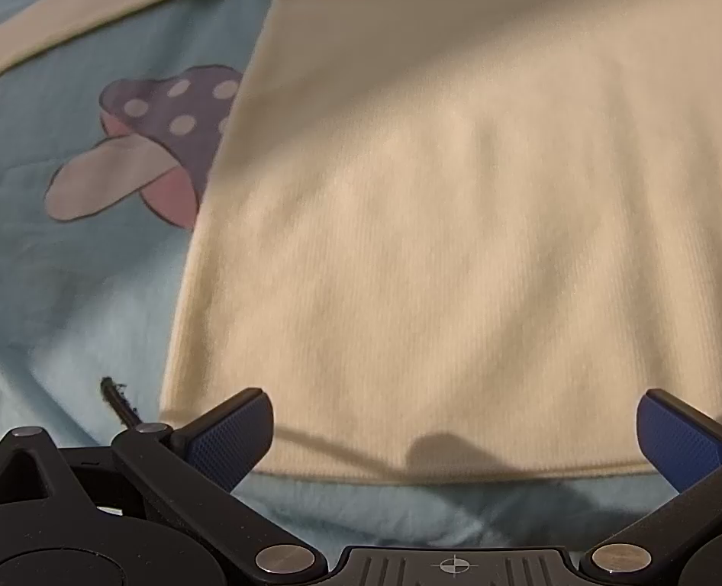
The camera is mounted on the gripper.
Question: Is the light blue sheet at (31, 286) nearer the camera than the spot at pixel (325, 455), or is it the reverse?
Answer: the spot at pixel (325, 455)

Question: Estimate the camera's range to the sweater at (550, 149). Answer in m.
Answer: 0.233 meters

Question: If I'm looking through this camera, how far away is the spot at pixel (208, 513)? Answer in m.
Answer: 0.076 meters

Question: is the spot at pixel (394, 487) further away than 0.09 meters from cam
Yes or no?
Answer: yes

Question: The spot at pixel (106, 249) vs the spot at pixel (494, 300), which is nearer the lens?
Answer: the spot at pixel (494, 300)

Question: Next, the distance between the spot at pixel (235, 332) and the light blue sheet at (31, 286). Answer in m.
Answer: 0.131 meters

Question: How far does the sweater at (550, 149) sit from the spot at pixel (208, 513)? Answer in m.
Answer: 0.211 meters

